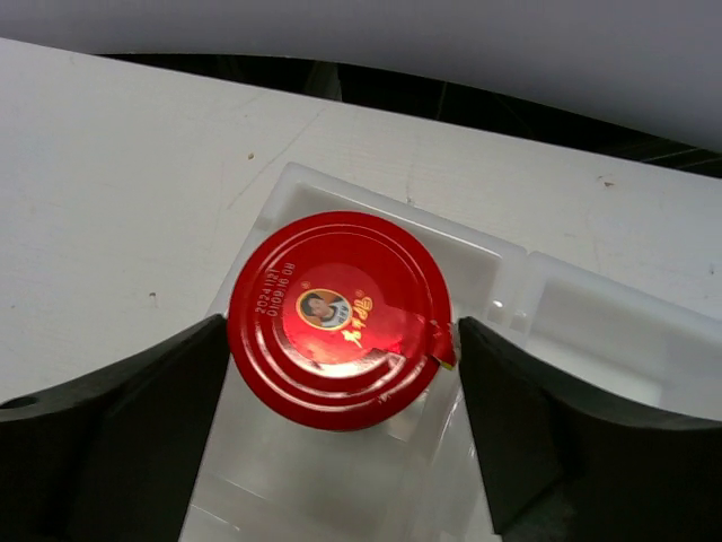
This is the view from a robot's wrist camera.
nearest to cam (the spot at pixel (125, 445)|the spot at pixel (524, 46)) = spot at pixel (125, 445)
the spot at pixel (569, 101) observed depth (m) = 0.320
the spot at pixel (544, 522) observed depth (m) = 0.082
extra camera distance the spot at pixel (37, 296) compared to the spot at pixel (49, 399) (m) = 0.197
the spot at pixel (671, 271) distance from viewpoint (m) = 0.275
